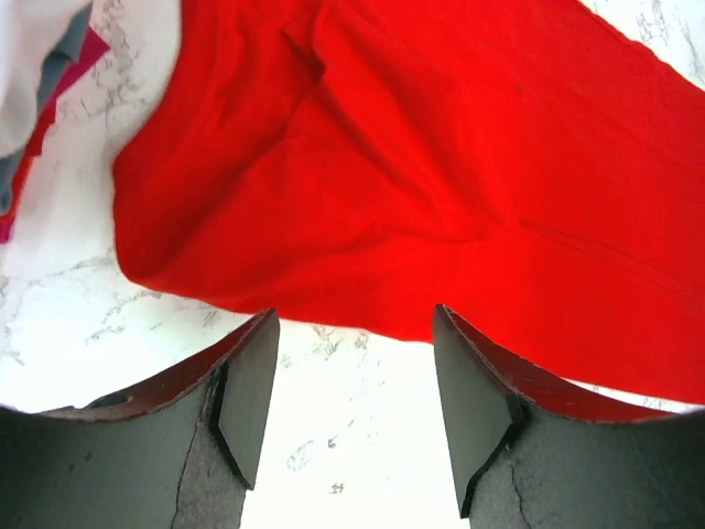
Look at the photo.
Prompt: Find which of the spot at (179, 260) and the spot at (534, 424) lies farther from the camera.
1: the spot at (179, 260)
2: the spot at (534, 424)
Response: 1

Prompt: What depth does the camera see the spot at (229, 406) at?
1: 5 cm
2: 3 cm
3: 9 cm
4: 16 cm
Response: 3

Prompt: Is distance camera to the spot at (77, 174) smaller than 9.4 cm?
1: No
2: Yes
Response: 1

Prompt: What distance separates the spot at (283, 284) from the camera?
1: 72 cm
2: 42 cm
3: 24 cm
Response: 3

Prompt: How much distance lies between the spot at (77, 174) and the spot at (229, 406), point to point?
1: 9 cm
2: 34 cm
3: 17 cm
Response: 3

Prompt: Of the two, the spot at (33, 105) and the spot at (673, 32), which one is farther back?
1: the spot at (33, 105)
2: the spot at (673, 32)
Response: 2

